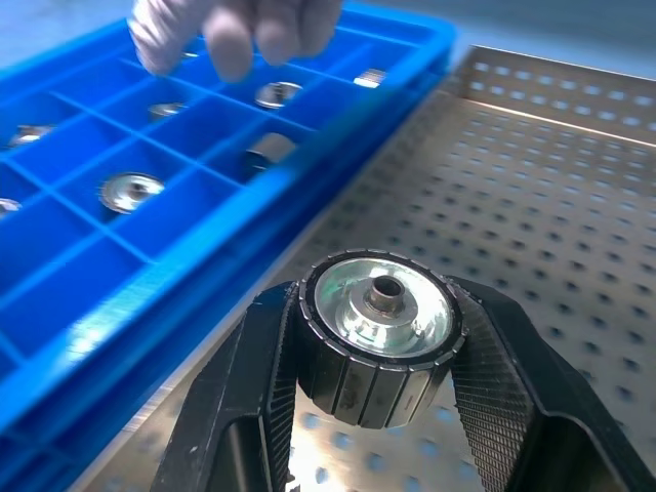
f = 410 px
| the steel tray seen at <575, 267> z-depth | 22 cm |
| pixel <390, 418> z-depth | 8 cm |
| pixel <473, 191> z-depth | 26 cm |
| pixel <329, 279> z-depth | 9 cm |
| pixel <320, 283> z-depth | 9 cm |
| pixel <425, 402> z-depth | 8 cm |
